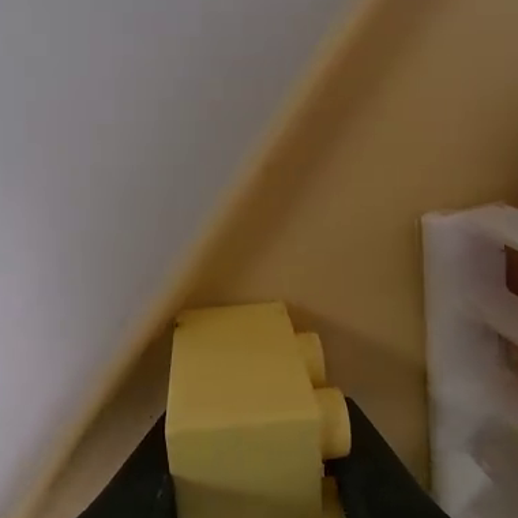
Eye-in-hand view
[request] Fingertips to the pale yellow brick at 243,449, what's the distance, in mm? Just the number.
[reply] 32
